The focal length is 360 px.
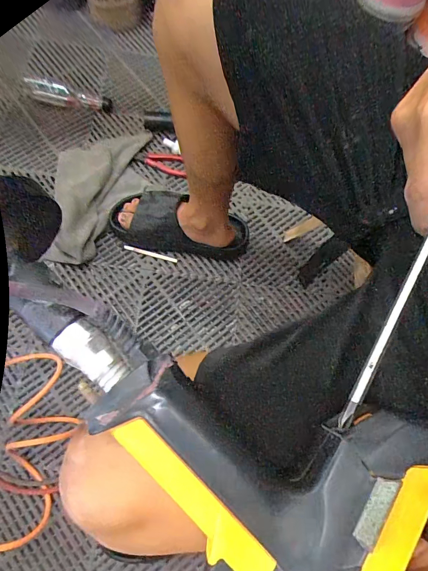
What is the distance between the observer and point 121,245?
30.39 inches

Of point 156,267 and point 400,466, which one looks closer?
point 400,466

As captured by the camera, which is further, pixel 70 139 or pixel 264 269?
pixel 70 139

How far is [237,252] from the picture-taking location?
78.0 centimetres

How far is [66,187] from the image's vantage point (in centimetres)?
76.8

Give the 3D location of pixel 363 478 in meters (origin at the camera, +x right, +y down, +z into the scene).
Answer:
(0.072, 0.093, 0.172)

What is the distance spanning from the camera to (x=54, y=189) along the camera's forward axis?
0.81 m

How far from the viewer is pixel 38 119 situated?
0.87 m

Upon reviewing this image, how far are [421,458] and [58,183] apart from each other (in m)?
0.84

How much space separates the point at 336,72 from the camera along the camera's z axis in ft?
2.76

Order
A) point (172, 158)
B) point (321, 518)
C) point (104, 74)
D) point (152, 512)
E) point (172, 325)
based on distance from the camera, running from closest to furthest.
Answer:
point (321, 518) < point (152, 512) < point (172, 325) < point (172, 158) < point (104, 74)

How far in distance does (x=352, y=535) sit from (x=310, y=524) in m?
0.02

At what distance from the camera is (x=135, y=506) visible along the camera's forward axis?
18.8 cm

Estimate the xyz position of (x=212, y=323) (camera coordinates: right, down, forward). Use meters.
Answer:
(-0.003, 0.079, 0.734)

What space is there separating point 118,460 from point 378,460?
13.4 cm

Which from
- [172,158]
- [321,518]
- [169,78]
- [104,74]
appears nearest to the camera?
[321,518]

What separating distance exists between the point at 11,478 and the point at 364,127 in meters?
1.21

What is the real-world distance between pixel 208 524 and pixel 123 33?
1.20 meters

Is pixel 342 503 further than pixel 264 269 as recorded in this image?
No

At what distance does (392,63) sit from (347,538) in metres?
1.07

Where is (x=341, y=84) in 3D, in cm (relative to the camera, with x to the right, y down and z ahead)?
(31.8, -50.0, 88.5)

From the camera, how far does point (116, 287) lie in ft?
2.45

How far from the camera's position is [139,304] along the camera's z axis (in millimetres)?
735
